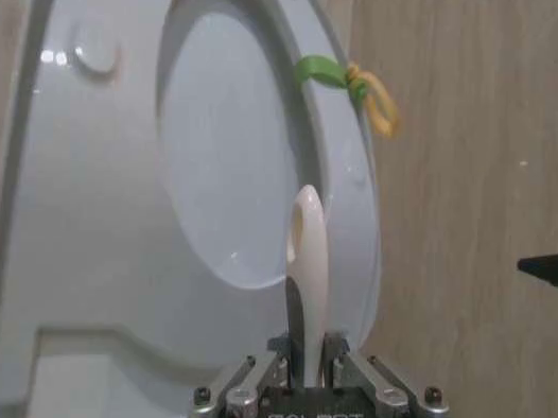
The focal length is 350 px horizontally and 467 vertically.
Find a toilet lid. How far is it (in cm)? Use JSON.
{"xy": [128, 172], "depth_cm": 27.4}
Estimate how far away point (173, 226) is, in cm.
29.5
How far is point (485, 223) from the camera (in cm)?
64.3
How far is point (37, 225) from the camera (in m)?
0.241
